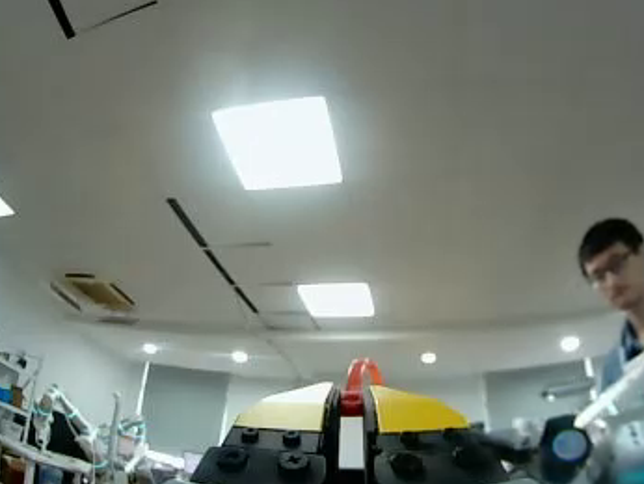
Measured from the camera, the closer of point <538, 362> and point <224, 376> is point <538, 362>.
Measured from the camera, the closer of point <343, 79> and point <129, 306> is point <343, 79>.
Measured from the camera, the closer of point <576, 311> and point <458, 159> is point <458, 159>.
